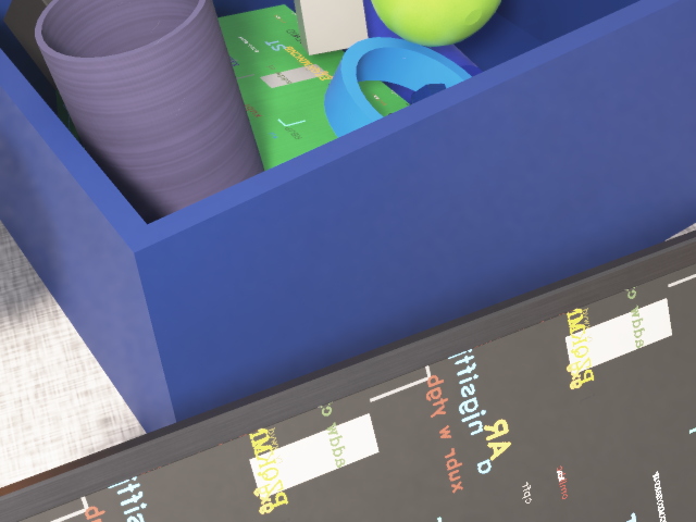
Can you tell how far the mug located at (151, 97) is from the camera?
0.466m.
Determine whether the point at (21, 224) or the point at (110, 318) is closer to the camera.
The point at (110, 318).
How much deeper does the point at (601, 156) sit in the image than the point at (597, 374)?
0.164m.
Say whether the point at (435, 156) is located less than 0.8m from the camera that shot this.
Yes.
Work out how far the point at (9, 40) is from the camera's viewpoint.
0.652m.
I'd like the distance from the camera to the point at (15, 420).
0.569m.
